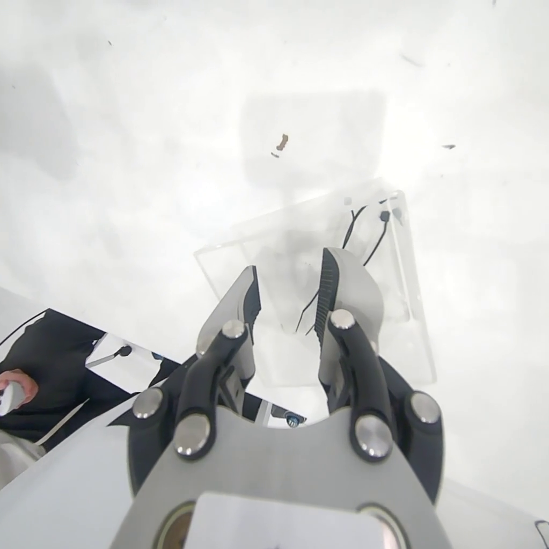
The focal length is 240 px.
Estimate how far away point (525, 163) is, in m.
0.103
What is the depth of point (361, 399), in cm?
6.6
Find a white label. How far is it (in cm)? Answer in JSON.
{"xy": [231, 530], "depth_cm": 4.7}
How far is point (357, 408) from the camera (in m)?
0.064
